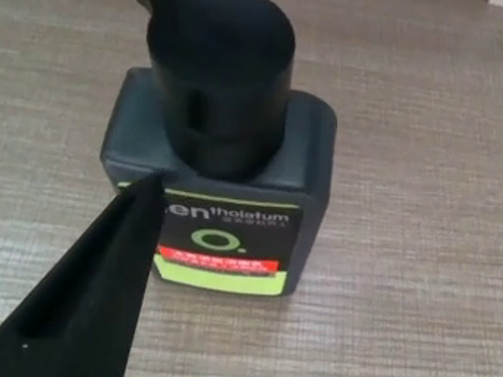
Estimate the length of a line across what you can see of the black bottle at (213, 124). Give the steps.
Real span ≈ 6.0 cm
Edges: (111, 117), (335, 134)
Span in the image = √((335 - 111)² + (134 - 117)²) = 225 px
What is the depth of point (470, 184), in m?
0.256
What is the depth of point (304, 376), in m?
0.203
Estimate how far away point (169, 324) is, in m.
0.204
